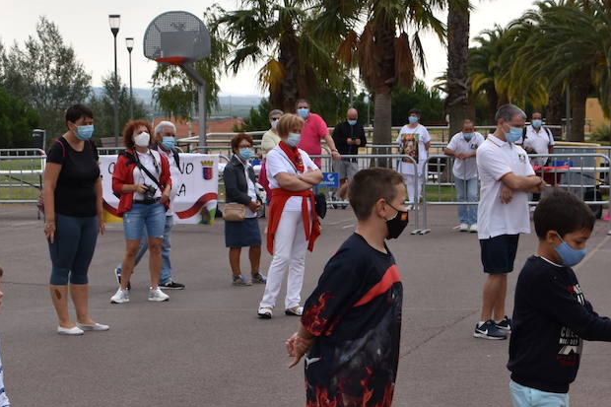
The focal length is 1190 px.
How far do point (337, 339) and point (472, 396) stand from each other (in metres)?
3.14

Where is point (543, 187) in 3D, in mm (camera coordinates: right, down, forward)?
(2043, -139, 10087)

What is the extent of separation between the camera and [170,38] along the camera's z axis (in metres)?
21.1

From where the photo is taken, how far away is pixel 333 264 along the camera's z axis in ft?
14.7

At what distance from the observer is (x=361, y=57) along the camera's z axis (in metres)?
28.1

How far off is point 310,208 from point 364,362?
603 centimetres

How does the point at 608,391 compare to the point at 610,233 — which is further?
the point at 610,233

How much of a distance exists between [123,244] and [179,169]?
8.51ft

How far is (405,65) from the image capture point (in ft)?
92.3

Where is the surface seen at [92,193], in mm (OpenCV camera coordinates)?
(-1713, -73, 9766)

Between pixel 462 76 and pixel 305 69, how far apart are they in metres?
4.02

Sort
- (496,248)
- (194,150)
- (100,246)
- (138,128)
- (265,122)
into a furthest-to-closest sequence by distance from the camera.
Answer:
(265,122) > (194,150) > (100,246) > (138,128) > (496,248)

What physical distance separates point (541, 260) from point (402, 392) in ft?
11.2

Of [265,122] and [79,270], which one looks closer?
[79,270]

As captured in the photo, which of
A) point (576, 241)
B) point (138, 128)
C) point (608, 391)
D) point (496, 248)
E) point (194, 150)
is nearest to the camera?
point (576, 241)

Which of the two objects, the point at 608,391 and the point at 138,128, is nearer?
the point at 608,391

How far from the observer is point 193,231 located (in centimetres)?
1920

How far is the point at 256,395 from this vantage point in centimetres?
755

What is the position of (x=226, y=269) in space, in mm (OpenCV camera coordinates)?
(-951, 799, 14392)

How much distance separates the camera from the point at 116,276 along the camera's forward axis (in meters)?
13.8

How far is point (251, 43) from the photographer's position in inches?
1200

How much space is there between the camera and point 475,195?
20.1 metres

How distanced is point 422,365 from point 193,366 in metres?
1.65
